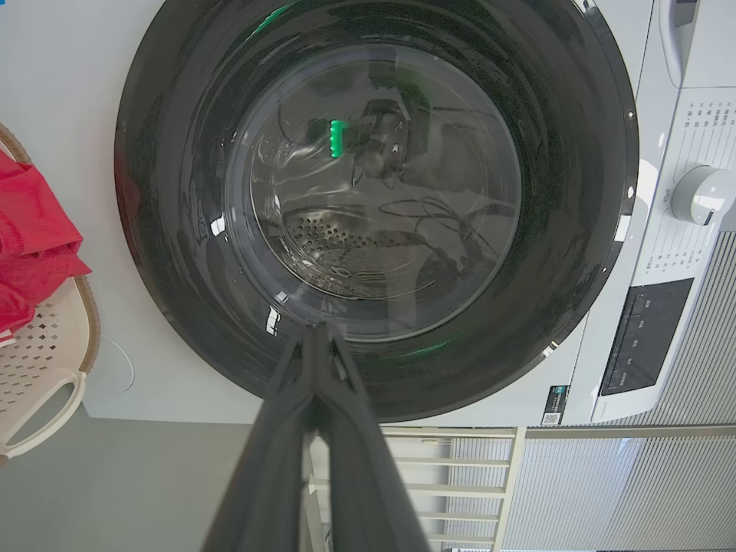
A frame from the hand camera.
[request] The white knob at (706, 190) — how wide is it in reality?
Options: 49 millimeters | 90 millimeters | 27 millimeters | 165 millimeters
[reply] 49 millimeters
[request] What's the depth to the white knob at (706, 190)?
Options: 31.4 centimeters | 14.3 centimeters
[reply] 31.4 centimeters
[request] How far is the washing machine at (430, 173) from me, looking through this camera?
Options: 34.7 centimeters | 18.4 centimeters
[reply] 34.7 centimeters
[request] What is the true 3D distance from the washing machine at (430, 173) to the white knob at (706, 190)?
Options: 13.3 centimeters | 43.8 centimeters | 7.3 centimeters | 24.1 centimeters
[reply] 24.1 centimeters
